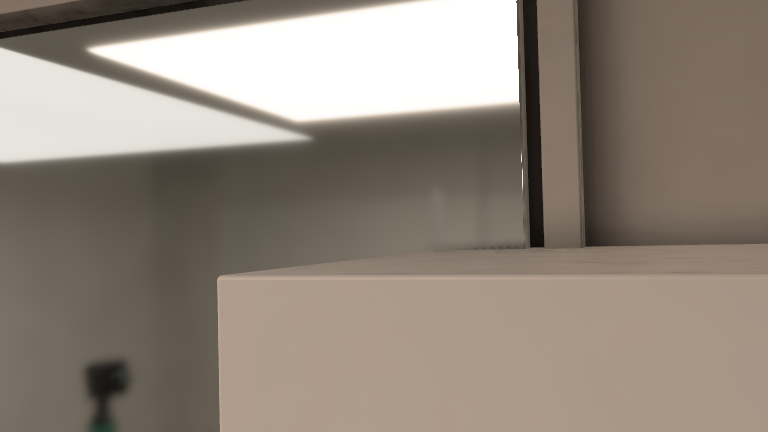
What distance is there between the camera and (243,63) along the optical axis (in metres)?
0.66

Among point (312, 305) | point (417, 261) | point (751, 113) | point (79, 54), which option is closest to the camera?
point (312, 305)

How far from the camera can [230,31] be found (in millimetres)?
663

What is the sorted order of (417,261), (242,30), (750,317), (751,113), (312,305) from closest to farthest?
(750,317) → (312,305) → (417,261) → (751,113) → (242,30)

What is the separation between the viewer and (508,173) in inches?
22.47

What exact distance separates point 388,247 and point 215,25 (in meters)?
0.28

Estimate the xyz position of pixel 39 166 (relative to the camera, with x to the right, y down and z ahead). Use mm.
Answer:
(-374, -54, 740)

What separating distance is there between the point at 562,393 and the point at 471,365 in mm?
32

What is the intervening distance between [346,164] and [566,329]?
0.41 meters

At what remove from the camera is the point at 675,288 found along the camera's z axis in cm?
21.9

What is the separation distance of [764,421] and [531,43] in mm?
477

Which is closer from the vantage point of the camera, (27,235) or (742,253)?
(742,253)

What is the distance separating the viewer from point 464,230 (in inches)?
22.93

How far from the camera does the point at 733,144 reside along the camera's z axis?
0.57 m

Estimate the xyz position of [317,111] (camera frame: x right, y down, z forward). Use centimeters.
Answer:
(-6.2, -9.7, 63.0)

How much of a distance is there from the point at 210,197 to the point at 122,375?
0.21m

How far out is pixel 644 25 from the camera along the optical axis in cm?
59.9

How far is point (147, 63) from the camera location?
2.279 ft

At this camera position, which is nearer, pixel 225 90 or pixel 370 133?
pixel 370 133

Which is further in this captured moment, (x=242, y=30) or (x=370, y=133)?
(x=242, y=30)

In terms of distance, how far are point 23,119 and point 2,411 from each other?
32.3 centimetres

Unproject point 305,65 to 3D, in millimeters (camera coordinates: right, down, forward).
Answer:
(-73, -140, 635)

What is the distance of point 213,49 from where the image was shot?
2.194 ft
